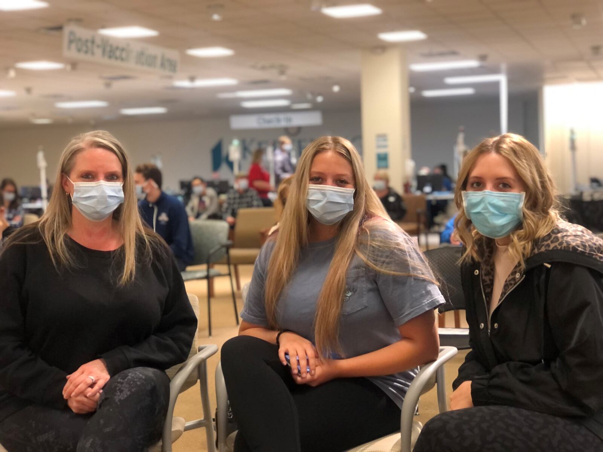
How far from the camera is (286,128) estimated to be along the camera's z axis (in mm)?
22672

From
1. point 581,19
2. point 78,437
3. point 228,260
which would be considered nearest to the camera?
point 78,437

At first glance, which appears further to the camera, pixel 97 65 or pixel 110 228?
pixel 97 65

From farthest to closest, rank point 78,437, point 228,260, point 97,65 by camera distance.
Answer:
1. point 97,65
2. point 228,260
3. point 78,437

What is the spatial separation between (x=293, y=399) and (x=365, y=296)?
35cm

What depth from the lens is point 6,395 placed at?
1.95 m

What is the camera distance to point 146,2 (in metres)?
7.75

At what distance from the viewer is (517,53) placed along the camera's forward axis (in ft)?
39.0

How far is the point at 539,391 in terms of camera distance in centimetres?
167

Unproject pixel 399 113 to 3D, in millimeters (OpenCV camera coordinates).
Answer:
(1501, -1727, 10930)

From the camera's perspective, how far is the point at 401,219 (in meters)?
9.33

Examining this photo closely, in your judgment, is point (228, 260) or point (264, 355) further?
point (228, 260)

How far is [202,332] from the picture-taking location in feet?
18.5

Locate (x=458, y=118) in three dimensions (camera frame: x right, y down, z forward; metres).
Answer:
(4.64, -3.18, 21.05)

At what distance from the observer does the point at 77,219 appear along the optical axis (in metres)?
2.21

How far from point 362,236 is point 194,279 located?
344 centimetres

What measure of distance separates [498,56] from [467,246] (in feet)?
35.9

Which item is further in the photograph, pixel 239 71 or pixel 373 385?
pixel 239 71

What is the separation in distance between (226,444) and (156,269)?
0.55 meters

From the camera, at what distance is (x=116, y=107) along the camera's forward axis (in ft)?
61.4

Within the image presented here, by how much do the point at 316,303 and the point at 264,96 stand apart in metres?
15.6

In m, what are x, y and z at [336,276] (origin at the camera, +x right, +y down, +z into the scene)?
(0.10, 0.14, 1.98)

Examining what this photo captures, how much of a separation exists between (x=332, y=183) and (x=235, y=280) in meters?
5.88
